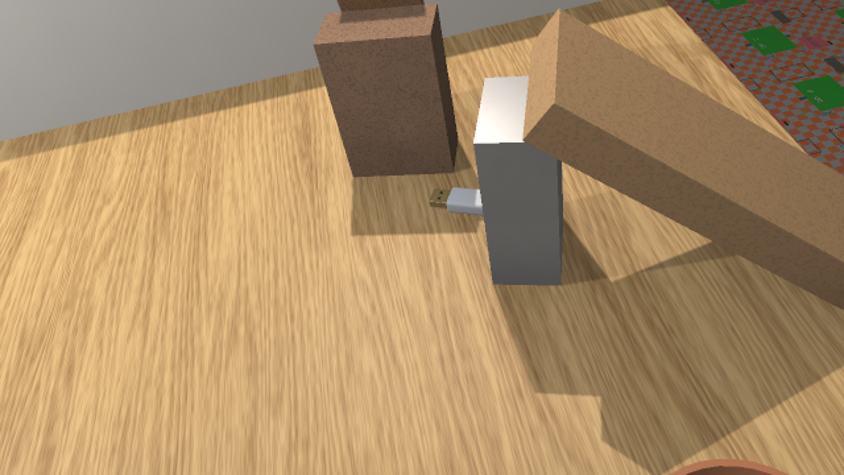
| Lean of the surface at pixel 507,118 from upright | 90° |
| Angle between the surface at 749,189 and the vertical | 54° |
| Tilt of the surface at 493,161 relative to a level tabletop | 90° |
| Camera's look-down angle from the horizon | 45° |
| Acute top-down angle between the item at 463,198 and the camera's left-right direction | 18° |
